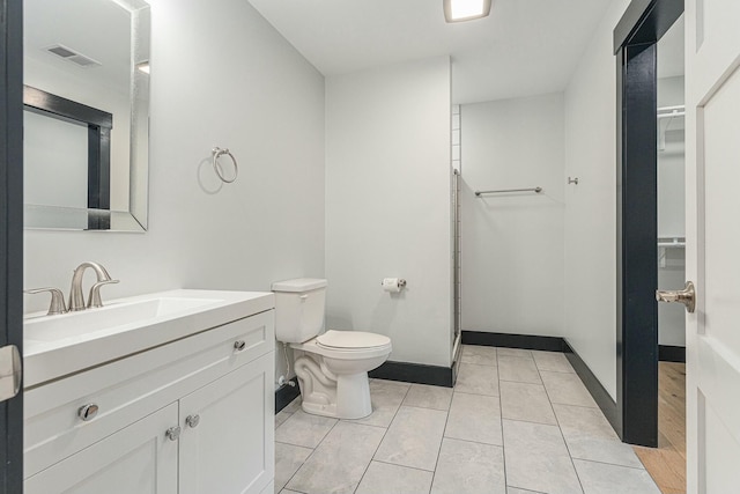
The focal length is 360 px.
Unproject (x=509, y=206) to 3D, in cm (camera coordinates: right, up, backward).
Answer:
(133, 39, -347)

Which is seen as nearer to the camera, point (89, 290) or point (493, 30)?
point (89, 290)

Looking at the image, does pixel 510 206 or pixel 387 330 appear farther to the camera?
pixel 510 206

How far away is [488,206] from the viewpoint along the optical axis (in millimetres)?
3531

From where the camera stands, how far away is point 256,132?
205 cm

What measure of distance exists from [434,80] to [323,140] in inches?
36.9

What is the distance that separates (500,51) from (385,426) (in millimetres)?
2557

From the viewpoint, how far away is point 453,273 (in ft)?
9.69

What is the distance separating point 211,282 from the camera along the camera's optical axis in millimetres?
1712

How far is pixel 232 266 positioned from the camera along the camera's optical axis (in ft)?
6.08

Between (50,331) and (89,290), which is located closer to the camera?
(50,331)

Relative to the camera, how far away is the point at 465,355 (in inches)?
128

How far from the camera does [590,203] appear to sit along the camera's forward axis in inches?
94.7

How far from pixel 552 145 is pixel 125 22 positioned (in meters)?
3.25

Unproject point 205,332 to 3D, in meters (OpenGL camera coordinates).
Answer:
(-0.47, -0.25, -1.04)

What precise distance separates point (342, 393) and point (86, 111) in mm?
1775

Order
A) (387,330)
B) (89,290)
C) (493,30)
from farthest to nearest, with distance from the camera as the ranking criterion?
(387,330) → (493,30) → (89,290)

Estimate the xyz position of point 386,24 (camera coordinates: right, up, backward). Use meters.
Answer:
(0.10, 1.35, -2.22)

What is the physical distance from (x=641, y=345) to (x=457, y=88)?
7.97 ft

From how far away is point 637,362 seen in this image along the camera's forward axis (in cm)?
178

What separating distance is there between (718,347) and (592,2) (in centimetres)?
214

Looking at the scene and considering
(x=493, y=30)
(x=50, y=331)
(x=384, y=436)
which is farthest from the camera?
(x=493, y=30)

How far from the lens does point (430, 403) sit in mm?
2309
